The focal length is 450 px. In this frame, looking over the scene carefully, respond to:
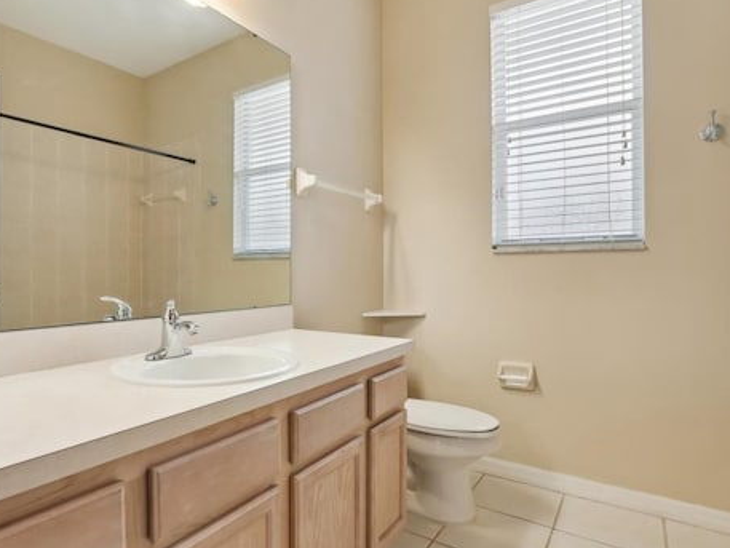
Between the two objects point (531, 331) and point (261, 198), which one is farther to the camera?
point (531, 331)

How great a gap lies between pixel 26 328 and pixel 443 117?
216 cm

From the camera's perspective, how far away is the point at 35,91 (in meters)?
1.04

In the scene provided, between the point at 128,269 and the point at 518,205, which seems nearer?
the point at 128,269

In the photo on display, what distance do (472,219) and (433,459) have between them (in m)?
1.19

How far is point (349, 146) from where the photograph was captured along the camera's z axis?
2332mm

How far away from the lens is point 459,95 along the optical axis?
2432 mm

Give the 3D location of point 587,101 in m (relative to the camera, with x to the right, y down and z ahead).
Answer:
(0.99, -0.78, 2.18)

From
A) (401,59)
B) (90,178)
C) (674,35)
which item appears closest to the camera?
(90,178)

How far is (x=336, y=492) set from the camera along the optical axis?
120cm

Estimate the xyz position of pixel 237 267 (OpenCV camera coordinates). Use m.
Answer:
(-0.49, -0.02, 1.65)

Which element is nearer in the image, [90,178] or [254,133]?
[90,178]

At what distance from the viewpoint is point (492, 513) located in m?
2.01

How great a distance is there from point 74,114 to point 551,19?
84.6 inches

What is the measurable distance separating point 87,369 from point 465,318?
72.3 inches

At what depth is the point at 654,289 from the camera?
206 centimetres

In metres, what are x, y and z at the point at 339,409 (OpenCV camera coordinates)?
(-0.08, 0.37, 1.22)

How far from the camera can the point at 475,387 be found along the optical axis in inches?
93.9

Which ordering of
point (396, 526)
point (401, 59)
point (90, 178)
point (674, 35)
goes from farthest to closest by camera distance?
1. point (401, 59)
2. point (674, 35)
3. point (396, 526)
4. point (90, 178)

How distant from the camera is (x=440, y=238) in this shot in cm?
248

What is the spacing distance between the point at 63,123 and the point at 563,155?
2056mm

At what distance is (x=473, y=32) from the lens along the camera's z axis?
2.40m

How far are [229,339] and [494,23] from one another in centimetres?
205
